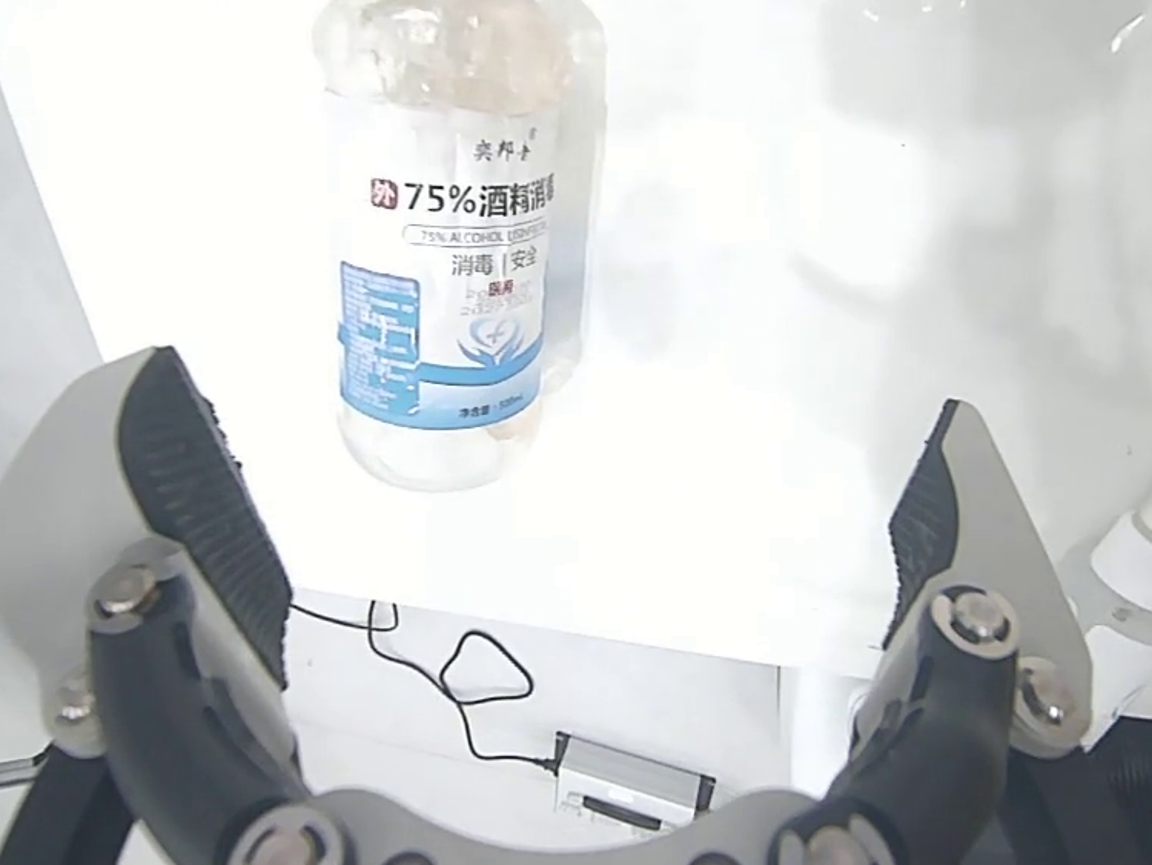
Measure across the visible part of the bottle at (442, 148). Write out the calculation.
Real span ≈ 5.9 cm
Endpoints: (330, 156), (555, 141)
Span in the image = sqrt((555 - 330)^2 + (156 - 141)^2) = 225 px
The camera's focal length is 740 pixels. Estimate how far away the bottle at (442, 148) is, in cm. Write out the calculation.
Depth = focal length * real span / span in the image = 740 * 5.9 / 225 = 19.4 cm
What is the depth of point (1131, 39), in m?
0.18
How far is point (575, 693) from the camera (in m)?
1.25
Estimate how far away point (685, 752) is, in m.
1.24
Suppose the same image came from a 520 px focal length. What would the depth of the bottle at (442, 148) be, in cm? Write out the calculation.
Depth = focal length * real span / span in the image = 520 * 5.9 / 225 = 13.6 cm
